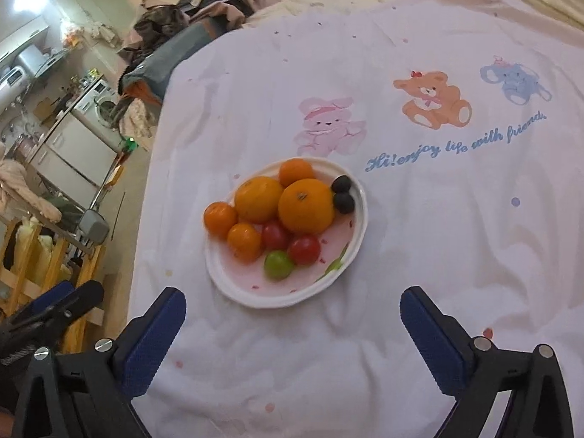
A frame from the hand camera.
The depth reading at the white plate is 28.9 cm.
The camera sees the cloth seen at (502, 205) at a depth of 20.0 cm.
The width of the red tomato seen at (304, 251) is 3.4 cm.
